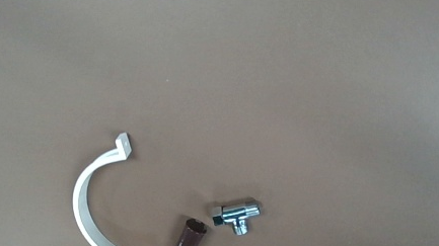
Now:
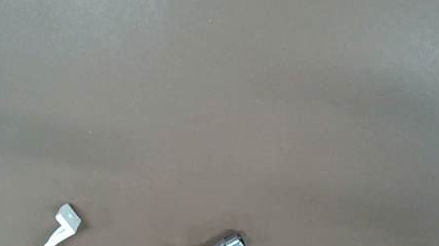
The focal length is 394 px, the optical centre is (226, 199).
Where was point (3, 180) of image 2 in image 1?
[78, 96]
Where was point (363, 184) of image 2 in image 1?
[370, 195]
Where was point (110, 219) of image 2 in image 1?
[156, 157]
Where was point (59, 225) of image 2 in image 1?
[114, 148]
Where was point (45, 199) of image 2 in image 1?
[106, 122]
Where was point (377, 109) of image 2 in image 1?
[402, 140]
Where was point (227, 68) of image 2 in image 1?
[298, 67]
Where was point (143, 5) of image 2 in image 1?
out of view
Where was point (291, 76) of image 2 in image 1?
[345, 91]
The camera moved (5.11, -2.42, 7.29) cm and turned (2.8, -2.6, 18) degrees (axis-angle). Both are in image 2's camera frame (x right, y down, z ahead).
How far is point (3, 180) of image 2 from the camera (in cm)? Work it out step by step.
In image 1: (78, 96)
Lens distortion: small
Without the rotation = (78, 96) rotated by (-2.8, 2.6, -18) degrees = (78, 164)
Parallax in x = 78 − 3 = 75 px
Pixels from centre = 78 − 226 = -148 px
Depth = (focal length × move right − pixels from centre × move ahead) / parallax = (394 × 5.11 − (-148) × 7.29) / 75 = (2013.34 − (-1078.92)) / 75 = 3092.26 / 75 = 41.2 cm
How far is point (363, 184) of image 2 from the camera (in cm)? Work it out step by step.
In image 1: (370, 195)
Lens distortion: small
Without the rotation = (370, 195) rotated by (-2.8, 2.6, -18) degrees = (385, 166)
Parallax in x = 385 − 363 = 22 px
Pixels from centre = 385 − 226 = 159 px
Depth = (focal length × move right − pixels from centre × move ahead) / parallax = (394 × 5.11 − 159 × 7.29) / 22 = (2013.34 − 1159.11) / 22 = 854.23 / 22 = 38.8 cm
